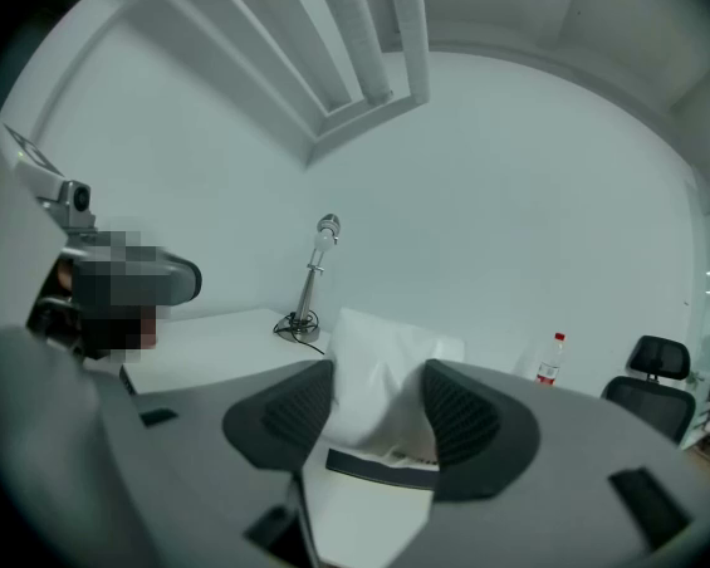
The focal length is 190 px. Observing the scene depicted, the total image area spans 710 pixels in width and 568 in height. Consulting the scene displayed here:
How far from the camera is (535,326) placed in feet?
1.607

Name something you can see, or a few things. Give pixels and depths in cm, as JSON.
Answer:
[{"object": "tissue", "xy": [377, 368], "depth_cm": 11.3}]

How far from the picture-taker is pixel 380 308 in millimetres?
687

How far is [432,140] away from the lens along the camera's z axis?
60.7 centimetres

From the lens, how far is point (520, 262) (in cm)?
50.9

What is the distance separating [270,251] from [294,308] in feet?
0.882

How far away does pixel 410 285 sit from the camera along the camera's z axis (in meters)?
0.649

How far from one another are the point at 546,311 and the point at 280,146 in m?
1.212

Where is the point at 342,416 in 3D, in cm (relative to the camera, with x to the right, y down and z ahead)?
(-0.9, 8.6, 11.1)

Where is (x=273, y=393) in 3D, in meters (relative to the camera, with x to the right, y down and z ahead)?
(-0.034, 0.045, 0.070)

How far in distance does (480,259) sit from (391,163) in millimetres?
509

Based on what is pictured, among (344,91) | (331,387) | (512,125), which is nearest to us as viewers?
(331,387)

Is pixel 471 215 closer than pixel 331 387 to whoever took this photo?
No

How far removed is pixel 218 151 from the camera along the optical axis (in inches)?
18.48

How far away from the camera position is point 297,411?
0.081 meters

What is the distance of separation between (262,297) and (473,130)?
1159mm

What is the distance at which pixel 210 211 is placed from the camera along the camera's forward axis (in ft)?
1.728

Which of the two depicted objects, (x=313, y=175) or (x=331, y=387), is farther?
(x=313, y=175)
